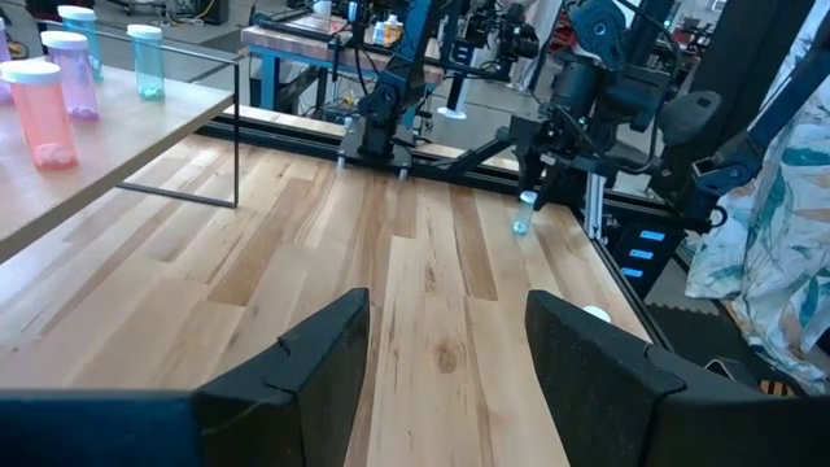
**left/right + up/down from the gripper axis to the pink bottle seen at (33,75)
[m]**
Left: 0.239 metres, then up: 0.061 metres.

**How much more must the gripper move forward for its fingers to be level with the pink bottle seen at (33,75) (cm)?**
About 16.7 centimetres.

